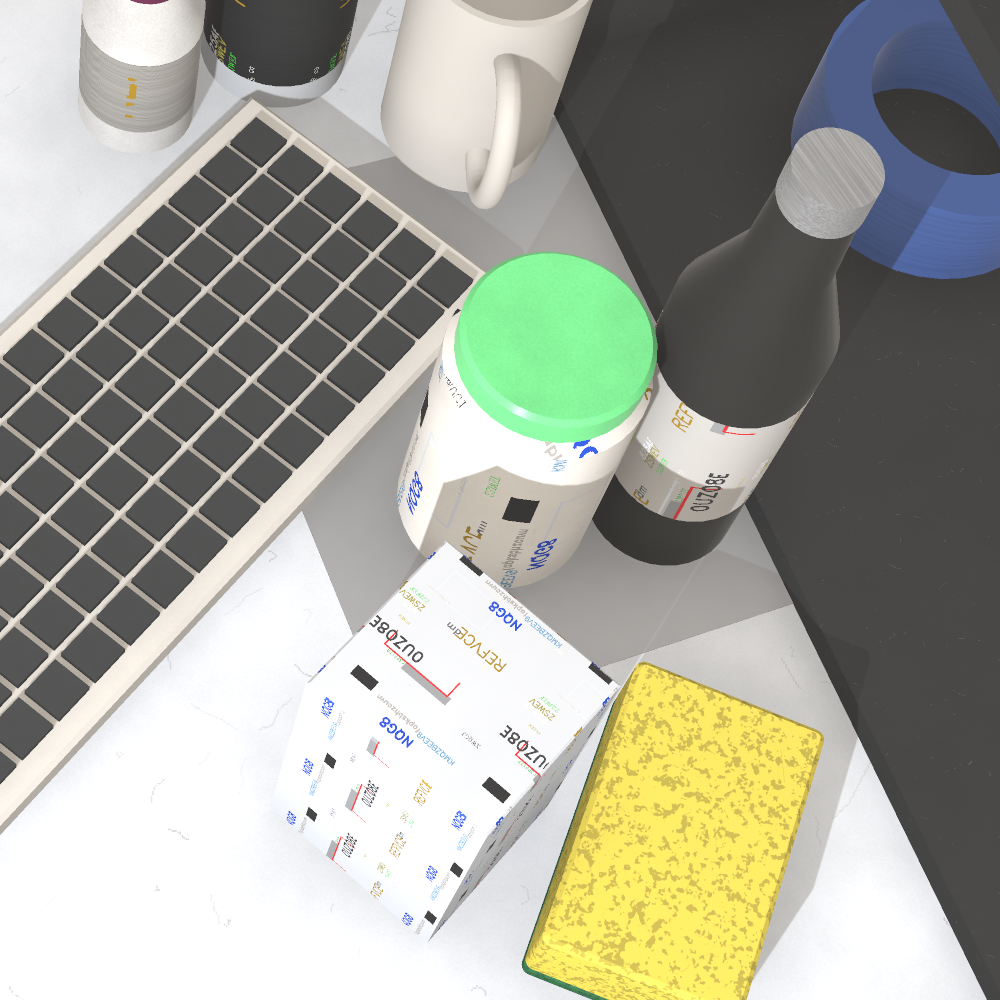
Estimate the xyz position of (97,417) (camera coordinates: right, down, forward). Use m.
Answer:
(-0.150, -0.031, 0.899)

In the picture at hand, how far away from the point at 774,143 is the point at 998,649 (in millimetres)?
238

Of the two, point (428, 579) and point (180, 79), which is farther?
point (180, 79)

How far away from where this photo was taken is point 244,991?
0.833 m

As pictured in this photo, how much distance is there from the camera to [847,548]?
939mm

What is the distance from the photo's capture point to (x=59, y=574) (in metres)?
0.873

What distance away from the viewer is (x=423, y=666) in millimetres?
766

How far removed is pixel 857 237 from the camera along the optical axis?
99.5 cm

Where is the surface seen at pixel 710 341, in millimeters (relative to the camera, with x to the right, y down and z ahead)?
(70, -53, 805)

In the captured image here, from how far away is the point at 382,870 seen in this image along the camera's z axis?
0.830 meters

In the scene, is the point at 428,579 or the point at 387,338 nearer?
the point at 428,579

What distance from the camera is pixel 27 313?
0.916 metres

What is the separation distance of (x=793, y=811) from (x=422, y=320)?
0.791 feet

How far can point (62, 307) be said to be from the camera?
91.7 cm

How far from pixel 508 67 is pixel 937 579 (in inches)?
10.13

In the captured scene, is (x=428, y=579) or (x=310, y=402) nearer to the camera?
(x=428, y=579)
